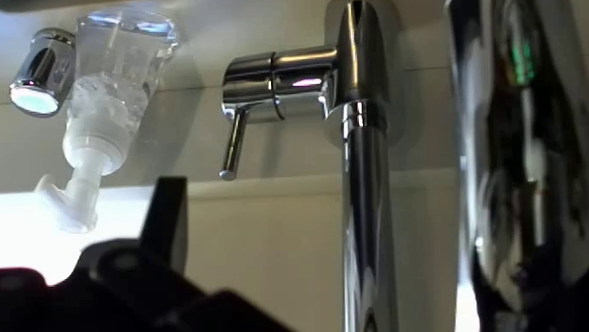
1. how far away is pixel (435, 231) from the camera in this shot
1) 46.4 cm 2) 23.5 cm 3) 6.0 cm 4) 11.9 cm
1)
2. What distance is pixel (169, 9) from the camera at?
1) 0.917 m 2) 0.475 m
2)
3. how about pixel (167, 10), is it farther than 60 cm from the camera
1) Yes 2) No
2)
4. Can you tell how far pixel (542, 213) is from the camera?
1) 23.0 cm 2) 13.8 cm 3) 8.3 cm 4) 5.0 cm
2)
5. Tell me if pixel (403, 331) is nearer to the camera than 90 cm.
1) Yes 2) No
1)
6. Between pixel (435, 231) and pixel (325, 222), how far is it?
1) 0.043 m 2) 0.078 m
2)
